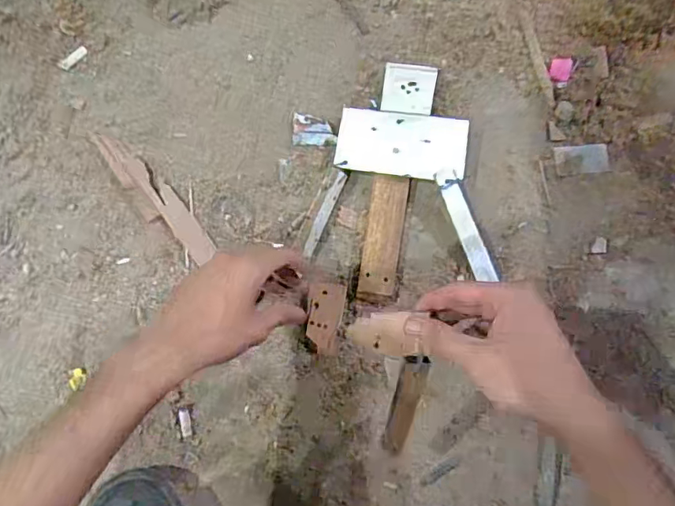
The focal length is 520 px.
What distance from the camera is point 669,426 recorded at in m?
0.501

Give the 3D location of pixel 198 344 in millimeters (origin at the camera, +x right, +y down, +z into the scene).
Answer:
(-94, 62, 351)

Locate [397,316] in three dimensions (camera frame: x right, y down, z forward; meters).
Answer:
(0.045, 0.048, 0.389)

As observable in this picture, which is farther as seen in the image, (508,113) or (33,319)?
(508,113)

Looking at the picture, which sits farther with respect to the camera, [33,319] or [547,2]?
[547,2]

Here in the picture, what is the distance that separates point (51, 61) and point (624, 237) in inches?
23.53

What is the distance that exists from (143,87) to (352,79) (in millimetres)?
207

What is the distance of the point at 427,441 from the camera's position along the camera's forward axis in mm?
491

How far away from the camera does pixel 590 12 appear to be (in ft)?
1.761

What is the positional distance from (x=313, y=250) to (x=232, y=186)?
10.2 cm

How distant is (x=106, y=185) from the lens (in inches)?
19.91

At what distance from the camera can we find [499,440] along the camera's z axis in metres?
0.488

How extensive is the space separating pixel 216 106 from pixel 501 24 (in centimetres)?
30.6

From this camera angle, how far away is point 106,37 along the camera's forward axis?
1.711ft

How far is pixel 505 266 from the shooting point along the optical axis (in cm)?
51.1

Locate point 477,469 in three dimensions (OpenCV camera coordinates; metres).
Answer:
(0.132, 0.204, 0.487)

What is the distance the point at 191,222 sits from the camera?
508 mm

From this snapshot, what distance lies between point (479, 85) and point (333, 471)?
0.410 meters

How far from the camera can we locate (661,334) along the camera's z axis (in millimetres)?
507

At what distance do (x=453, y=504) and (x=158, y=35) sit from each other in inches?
21.11
